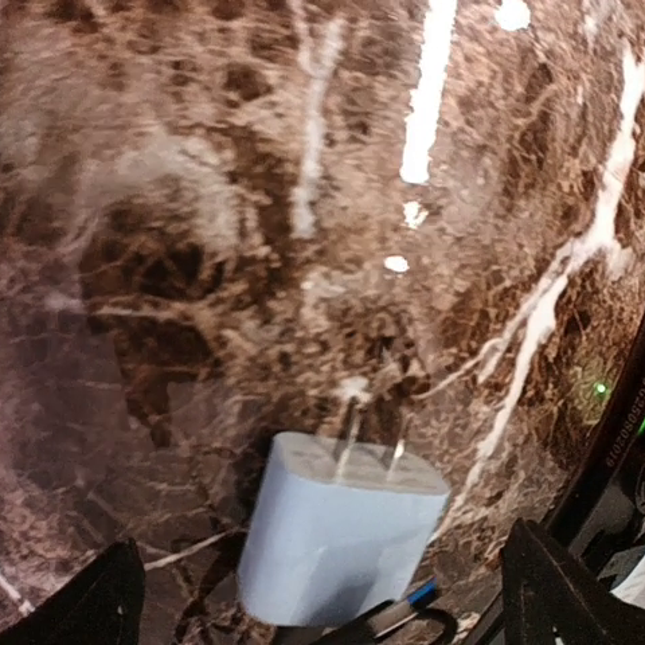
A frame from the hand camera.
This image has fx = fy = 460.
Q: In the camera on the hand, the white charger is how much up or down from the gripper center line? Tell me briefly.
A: Roughly 1.4 centimetres up.
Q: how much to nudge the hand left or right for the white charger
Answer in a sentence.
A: I'd say 0.8 centimetres right.
